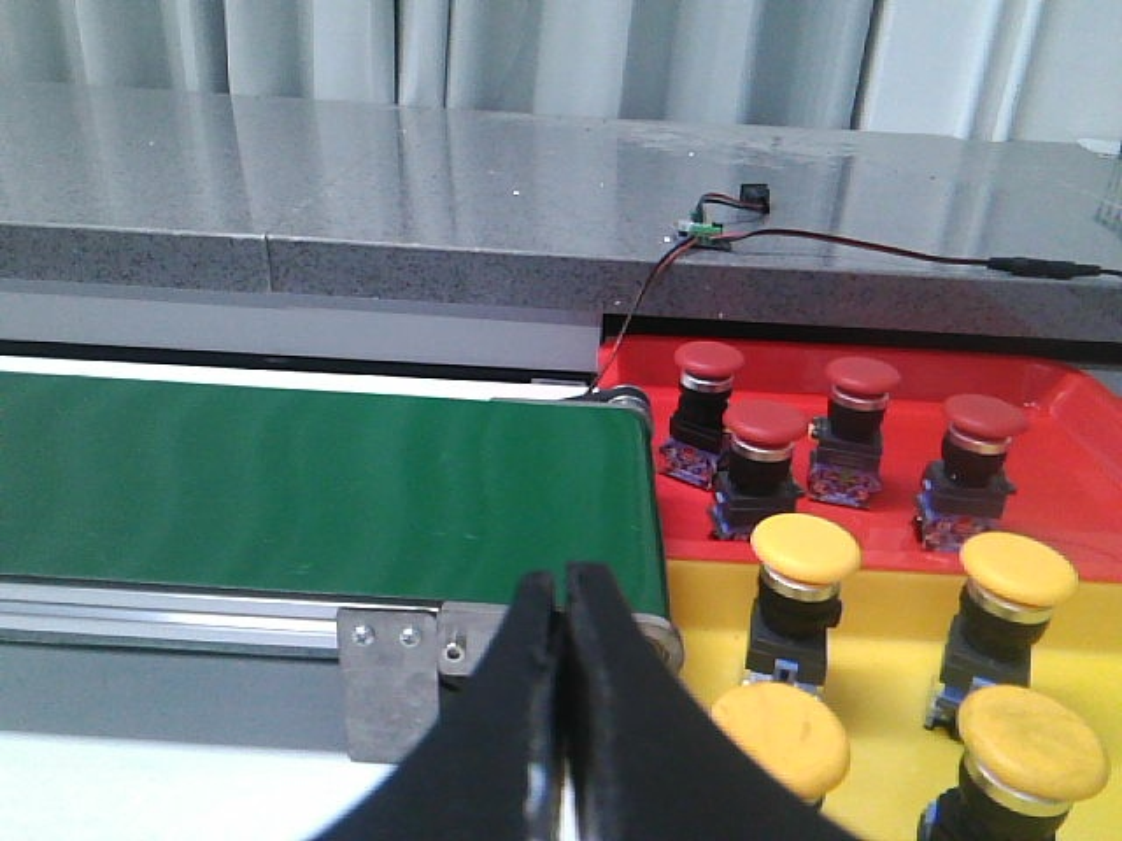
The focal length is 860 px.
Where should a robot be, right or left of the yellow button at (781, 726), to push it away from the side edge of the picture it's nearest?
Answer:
Right.
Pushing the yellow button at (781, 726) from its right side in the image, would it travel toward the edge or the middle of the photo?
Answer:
The middle.
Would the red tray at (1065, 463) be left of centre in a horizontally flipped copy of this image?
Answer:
Yes.
